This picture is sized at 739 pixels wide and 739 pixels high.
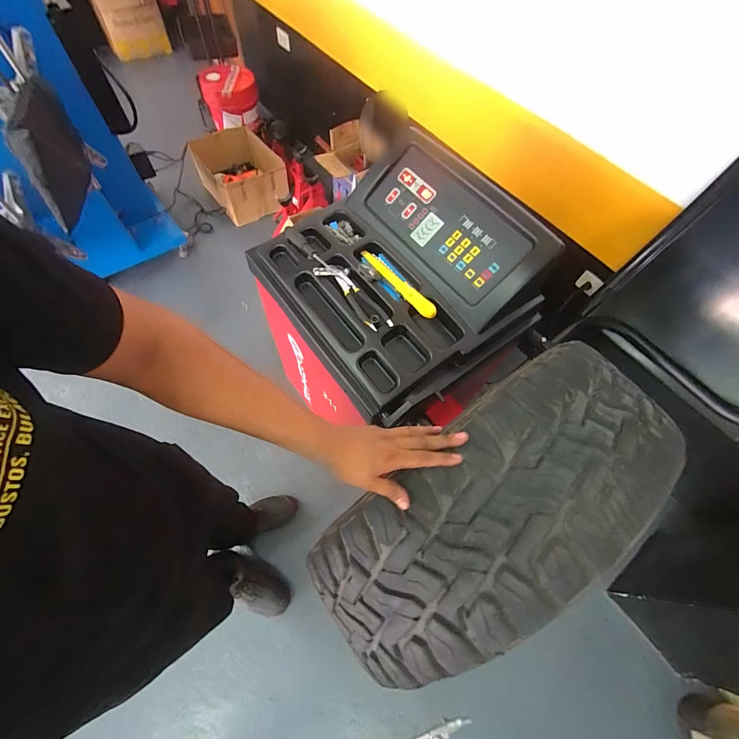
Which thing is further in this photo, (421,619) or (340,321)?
(340,321)

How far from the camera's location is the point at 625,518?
412 mm

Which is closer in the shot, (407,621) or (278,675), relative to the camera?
(407,621)

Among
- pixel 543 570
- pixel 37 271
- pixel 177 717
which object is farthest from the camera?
pixel 177 717

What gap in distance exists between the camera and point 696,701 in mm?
1110

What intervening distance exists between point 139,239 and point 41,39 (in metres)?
0.69

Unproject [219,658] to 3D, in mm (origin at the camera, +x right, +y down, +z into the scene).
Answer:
(-502, 969, 1160)

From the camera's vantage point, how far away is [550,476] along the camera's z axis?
42.9 cm

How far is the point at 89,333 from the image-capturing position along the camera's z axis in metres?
0.29

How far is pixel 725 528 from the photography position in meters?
1.09

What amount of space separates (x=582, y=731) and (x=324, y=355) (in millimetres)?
1520

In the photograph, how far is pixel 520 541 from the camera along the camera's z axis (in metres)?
0.41

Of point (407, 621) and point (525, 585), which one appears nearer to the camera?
point (525, 585)

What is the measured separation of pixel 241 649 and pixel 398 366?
115.8 centimetres

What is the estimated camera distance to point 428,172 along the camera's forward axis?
828mm

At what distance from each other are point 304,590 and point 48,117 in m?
1.69

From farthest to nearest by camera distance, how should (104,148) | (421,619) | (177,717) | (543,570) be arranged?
(104,148)
(177,717)
(421,619)
(543,570)

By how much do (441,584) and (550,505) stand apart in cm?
16.7

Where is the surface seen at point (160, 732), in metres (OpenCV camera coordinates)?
(-0.620, 1.080, 1.029)

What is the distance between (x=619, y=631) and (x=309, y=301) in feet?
5.06

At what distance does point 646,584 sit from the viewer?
1165 millimetres

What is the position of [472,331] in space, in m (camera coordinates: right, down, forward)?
(0.227, -0.084, 0.763)

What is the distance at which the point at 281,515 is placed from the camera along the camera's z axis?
1.23 meters
